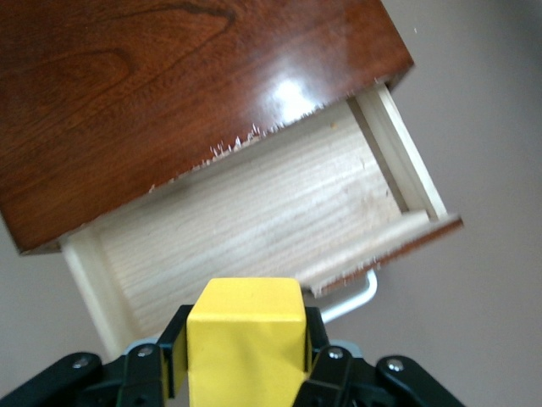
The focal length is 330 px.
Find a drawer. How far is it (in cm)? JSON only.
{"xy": [317, 201], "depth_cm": 33.9}
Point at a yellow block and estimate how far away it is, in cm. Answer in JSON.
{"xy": [247, 322], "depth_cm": 13.5}
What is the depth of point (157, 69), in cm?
26.1
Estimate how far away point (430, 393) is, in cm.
9.3
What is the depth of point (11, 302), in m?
0.450
